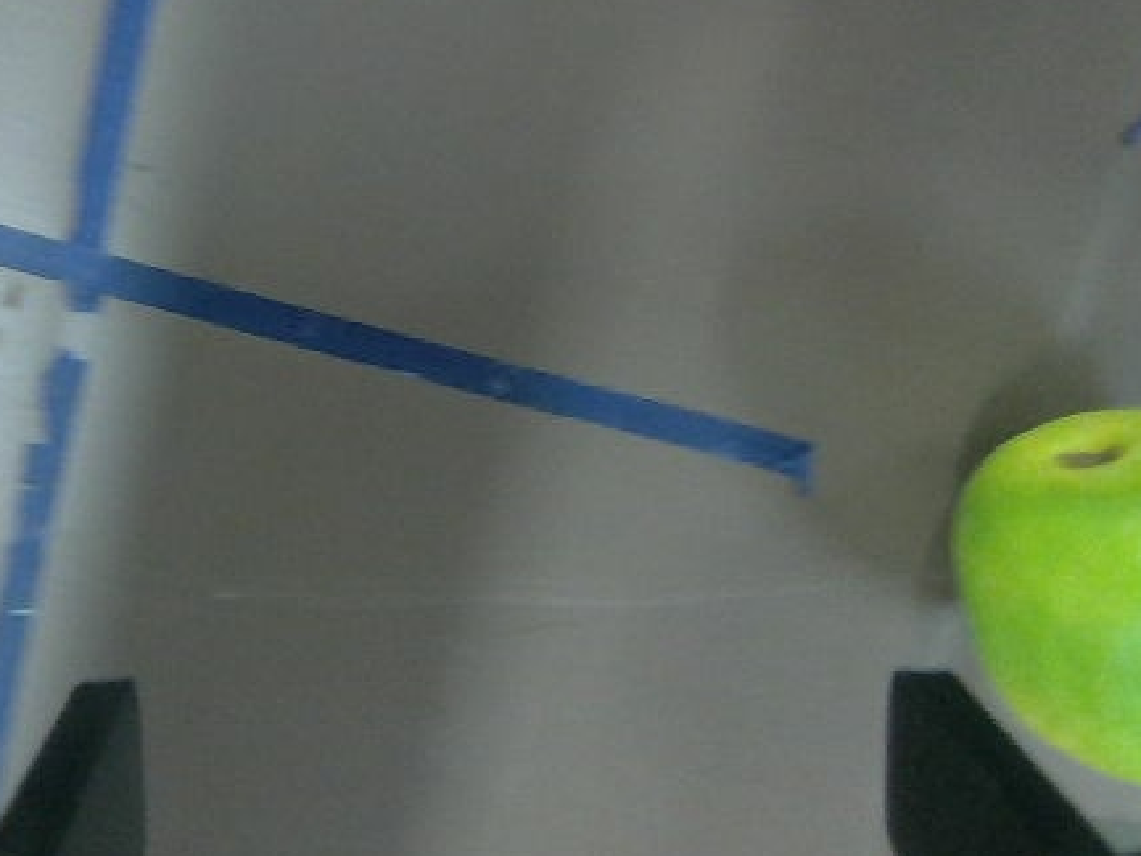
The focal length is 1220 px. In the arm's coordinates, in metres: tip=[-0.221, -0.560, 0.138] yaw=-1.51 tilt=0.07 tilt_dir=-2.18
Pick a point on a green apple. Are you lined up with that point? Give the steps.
Green apple: pixel (1100, 535)
Where the gripper would land: (433, 404)
Offset right in the image ≈ 0.140 m
Offset up in the image ≈ -0.020 m
Image right, in the arm's axes = (cos(yaw), sin(yaw)) = (cos(-1.51), sin(-1.51)) = (0.061, -0.998)
Image up, in the arm's axes = (-sin(yaw), cos(yaw)) = (0.998, 0.061)
Move = offset right × image right + offset up × image up = 0.140 × (0.061, -0.998) + (-0.020) × (0.998, 0.061) = (-0.011, -0.141) m
Goal = tip + move = (-0.221, -0.560) + (-0.011, -0.141) = (-0.232, -0.701) m
Length of the move = √((-0.011)² + (-0.141)²) = 0.141 m
Lined up (within 0.02 m)? 0.141 ≥ 0.02, so no
